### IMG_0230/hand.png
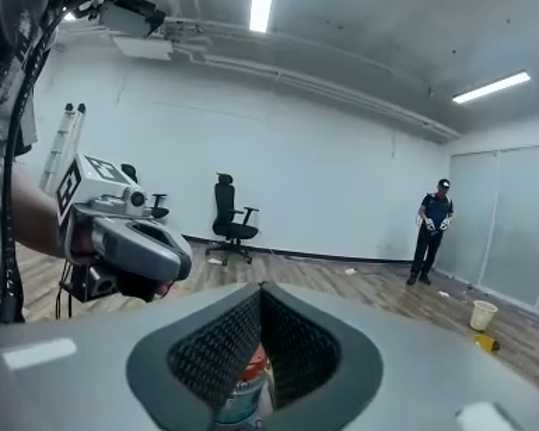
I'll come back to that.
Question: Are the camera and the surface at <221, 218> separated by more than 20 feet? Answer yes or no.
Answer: no

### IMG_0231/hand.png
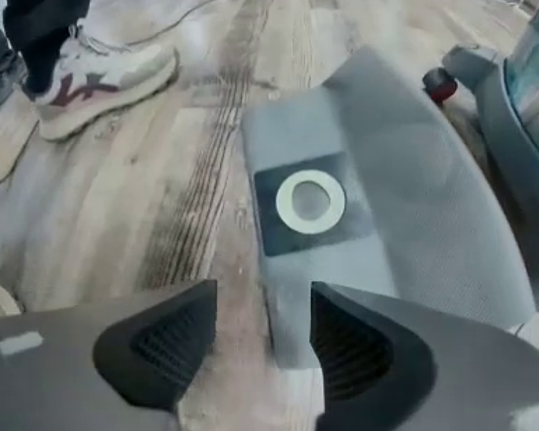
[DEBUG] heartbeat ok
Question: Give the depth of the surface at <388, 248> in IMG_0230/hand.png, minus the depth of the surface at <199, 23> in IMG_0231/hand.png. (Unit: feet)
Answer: 12 feet

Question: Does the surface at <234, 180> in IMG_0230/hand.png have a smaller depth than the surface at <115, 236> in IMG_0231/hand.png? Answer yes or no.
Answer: no

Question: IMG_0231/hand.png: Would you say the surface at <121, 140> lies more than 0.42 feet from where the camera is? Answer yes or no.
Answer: yes

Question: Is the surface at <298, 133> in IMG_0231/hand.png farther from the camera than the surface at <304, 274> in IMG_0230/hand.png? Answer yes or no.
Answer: no

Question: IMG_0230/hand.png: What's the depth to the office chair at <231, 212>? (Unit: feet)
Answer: approx. 10 feet

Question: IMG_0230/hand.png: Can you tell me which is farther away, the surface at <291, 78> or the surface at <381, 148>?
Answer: the surface at <381, 148>

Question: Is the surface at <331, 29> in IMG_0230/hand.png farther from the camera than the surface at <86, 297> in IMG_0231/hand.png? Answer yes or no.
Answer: yes

